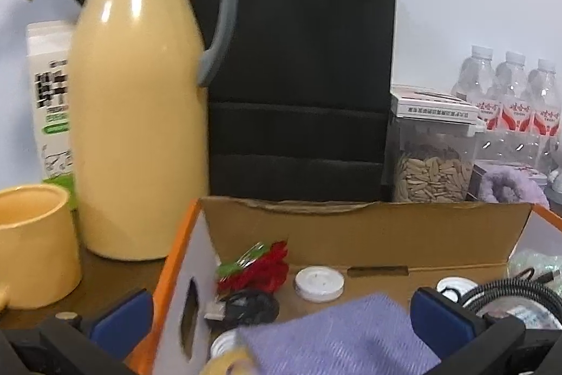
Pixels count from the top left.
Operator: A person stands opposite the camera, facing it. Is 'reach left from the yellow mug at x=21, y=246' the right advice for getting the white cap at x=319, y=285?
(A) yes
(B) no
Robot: A
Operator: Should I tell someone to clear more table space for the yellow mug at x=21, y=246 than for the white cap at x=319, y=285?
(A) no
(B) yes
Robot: B
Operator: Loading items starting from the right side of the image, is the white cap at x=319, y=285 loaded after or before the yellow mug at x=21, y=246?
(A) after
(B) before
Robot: B
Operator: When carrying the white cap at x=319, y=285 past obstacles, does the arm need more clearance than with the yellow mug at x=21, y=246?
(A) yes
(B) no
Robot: B
